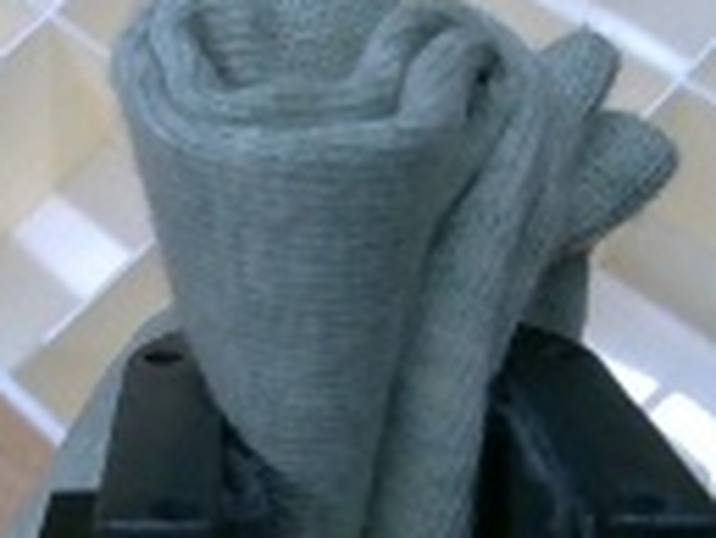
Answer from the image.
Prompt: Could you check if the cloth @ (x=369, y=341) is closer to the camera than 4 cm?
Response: no

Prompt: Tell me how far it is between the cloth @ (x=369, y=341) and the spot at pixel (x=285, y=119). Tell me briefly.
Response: The distance separating the cloth @ (x=369, y=341) and the spot at pixel (x=285, y=119) is roughly 1.6 cm.

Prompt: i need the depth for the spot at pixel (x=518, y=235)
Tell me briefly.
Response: The z-distance from the camera to the spot at pixel (x=518, y=235) is 8.9 cm.

